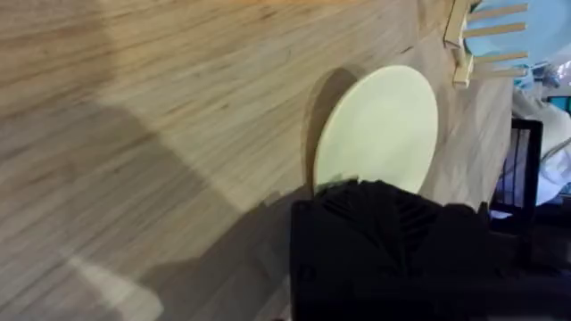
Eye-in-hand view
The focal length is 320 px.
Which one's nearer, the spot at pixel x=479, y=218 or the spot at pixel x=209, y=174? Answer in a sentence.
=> The spot at pixel x=209, y=174 is nearer the lens.
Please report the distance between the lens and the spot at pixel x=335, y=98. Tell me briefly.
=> 194 millimetres or so.
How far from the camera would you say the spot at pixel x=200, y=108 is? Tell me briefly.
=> Around 127 millimetres.
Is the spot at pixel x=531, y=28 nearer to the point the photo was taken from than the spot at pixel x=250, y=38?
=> no
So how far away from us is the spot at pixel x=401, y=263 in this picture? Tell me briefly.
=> Depth: 128 millimetres.
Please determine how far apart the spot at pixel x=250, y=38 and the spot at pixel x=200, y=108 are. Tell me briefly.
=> About 41 millimetres apart.
